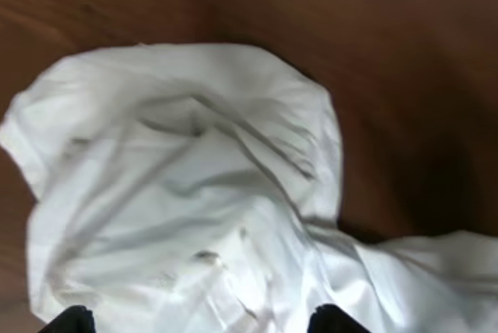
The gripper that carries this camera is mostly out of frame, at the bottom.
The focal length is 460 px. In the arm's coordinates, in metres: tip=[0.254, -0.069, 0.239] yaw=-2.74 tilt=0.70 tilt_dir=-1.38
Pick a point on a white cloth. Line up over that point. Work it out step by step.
White cloth: pixel (177, 257)
Going straight down, the gripper lands at: (151, 292)
Error right in the image ≈ 0.013 m
Error up in the image ≈ 0.018 m
Image right, in the arm's axes = (cos(yaw), sin(yaw)) = (cos(-2.74), sin(-2.74)) = (-0.920, -0.391)
Image up, in the arm's axes = (-sin(yaw), cos(yaw)) = (0.391, -0.920)
Move = error right × image right + error up × image up = 0.013 × (-0.920, -0.391) + 0.018 × (0.391, -0.920) = (-0.005, -0.022) m
Goal = tip + move = (0.254, -0.069) + (-0.005, -0.022) = (0.249, -0.091) m
Length of the move = √((-0.005)² + (-0.022)²) = 0.023 m
Lined up already (within 0.02 m)? 0.023 ≥ 0.02, so no
